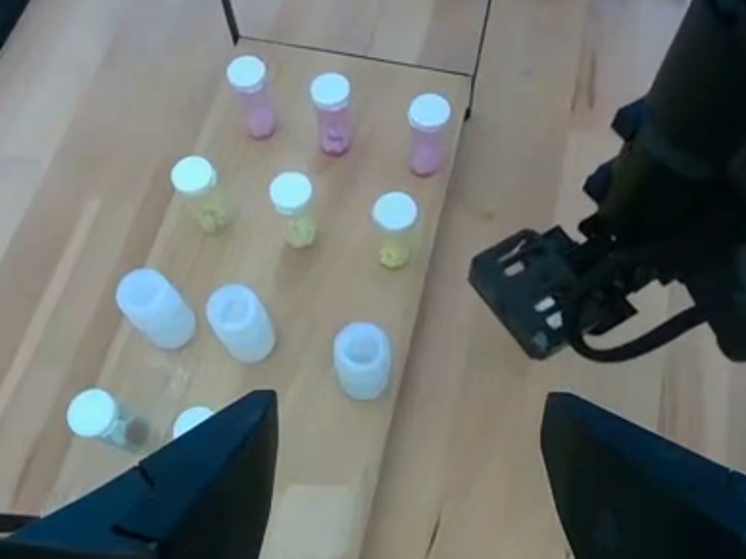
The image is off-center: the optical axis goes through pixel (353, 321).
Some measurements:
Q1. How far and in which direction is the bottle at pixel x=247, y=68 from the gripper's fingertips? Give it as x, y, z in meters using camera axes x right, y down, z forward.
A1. (-0.084, -0.193, 0.318)

